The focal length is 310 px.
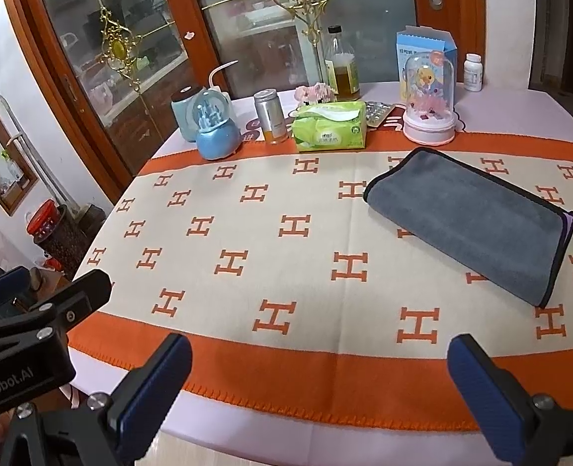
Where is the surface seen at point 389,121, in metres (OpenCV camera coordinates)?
(0.219, -0.246, 0.606)

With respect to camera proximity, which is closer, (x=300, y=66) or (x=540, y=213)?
(x=540, y=213)

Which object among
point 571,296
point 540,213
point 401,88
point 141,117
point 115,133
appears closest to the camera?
point 571,296

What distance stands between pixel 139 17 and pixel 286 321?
3.560ft

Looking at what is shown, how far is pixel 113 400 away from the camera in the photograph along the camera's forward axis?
0.237ft

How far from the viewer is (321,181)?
1.697 feet

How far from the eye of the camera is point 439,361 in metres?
0.275

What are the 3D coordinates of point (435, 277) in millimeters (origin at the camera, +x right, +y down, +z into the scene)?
(185, 54, 344)

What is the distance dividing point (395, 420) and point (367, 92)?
75.1 cm

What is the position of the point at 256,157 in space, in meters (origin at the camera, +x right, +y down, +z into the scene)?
(-0.065, -0.157, 0.625)

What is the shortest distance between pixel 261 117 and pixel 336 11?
42.3cm

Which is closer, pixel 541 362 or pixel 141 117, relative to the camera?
pixel 541 362

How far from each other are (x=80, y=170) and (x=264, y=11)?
1.219 meters

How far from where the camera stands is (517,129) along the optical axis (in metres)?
0.499

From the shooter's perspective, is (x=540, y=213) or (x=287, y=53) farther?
(x=287, y=53)

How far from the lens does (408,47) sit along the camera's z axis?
0.546 metres

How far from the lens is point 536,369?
0.224 metres

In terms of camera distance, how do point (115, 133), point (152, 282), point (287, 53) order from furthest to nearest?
1. point (115, 133)
2. point (287, 53)
3. point (152, 282)

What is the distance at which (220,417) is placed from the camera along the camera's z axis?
0.298m

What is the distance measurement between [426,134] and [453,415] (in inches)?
18.51

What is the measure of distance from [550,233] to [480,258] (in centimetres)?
13.4

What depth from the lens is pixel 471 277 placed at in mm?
327

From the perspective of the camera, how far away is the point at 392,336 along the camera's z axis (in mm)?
311
